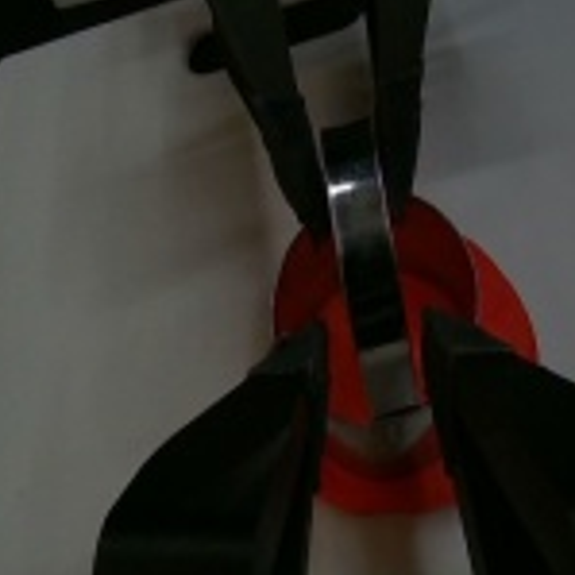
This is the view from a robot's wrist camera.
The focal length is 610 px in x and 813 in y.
### If I'm looking through this camera, how far away is the point at column 353, row 241? A rough figure will do.
about 14 centimetres

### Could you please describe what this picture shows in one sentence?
Dark gripper fingers are positioned around a shiny, silvery band-like object, with a rounded red object below it on a pale surface.

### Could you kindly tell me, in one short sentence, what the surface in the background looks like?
It is a plain, pale whitish-grey surface in dim light.

### Distance from camera to the surface at column 329, row 542: does it exceed 14 centimetres? Yes or no?
yes

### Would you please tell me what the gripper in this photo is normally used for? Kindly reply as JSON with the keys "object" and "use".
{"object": "gripper", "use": "grasping, holding and moving objects"}

